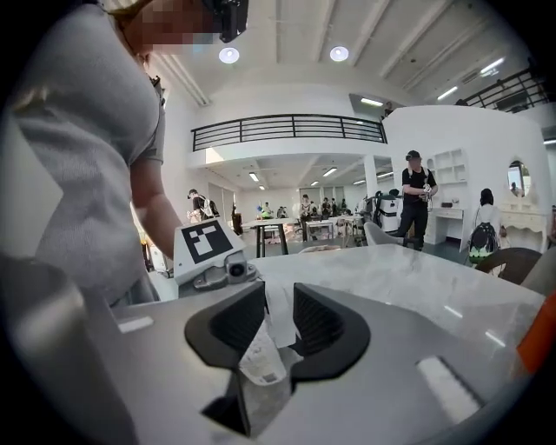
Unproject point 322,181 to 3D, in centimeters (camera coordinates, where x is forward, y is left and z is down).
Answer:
(630.7, -207.9, -186.7)

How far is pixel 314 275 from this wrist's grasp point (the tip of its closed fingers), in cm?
29.6

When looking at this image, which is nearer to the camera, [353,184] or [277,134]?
[277,134]

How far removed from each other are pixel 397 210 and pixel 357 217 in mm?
1277

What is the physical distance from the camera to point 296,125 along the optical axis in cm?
330.2

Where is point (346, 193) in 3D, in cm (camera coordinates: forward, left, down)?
(624.0, -330.5, -127.1)

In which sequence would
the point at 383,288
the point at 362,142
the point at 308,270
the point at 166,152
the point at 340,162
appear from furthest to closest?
the point at 340,162 → the point at 362,142 → the point at 166,152 → the point at 308,270 → the point at 383,288

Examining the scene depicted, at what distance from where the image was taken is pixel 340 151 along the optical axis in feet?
10.56

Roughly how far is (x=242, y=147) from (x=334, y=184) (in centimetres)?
499.7

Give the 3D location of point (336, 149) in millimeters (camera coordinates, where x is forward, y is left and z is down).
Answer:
(3211, -1518, -1905)

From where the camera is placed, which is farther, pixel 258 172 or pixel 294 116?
pixel 258 172

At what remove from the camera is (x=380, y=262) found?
351 millimetres

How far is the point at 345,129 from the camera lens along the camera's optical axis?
336.4 centimetres

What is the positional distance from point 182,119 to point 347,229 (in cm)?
566.8

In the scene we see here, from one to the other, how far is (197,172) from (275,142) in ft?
8.66

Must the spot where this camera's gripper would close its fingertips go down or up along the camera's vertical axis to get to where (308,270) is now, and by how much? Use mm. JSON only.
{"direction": "down", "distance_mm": 110}

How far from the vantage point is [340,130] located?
337.1cm

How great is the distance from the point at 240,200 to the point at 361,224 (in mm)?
6026

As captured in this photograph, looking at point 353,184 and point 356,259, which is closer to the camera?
point 356,259

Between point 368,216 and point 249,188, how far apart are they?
585.8cm

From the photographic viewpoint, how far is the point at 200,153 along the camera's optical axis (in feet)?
10.31

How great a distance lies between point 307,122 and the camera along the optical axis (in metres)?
3.32

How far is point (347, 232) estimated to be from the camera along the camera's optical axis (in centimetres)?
340.3

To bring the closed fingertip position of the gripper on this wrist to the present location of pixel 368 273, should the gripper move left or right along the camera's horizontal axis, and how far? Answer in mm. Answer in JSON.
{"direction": "right", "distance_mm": 253}

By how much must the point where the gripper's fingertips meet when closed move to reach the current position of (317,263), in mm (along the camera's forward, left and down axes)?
(319, -130, 103)

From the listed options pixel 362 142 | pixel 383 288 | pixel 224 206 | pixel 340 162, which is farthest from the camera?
pixel 224 206

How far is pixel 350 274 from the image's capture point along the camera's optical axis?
33.3cm
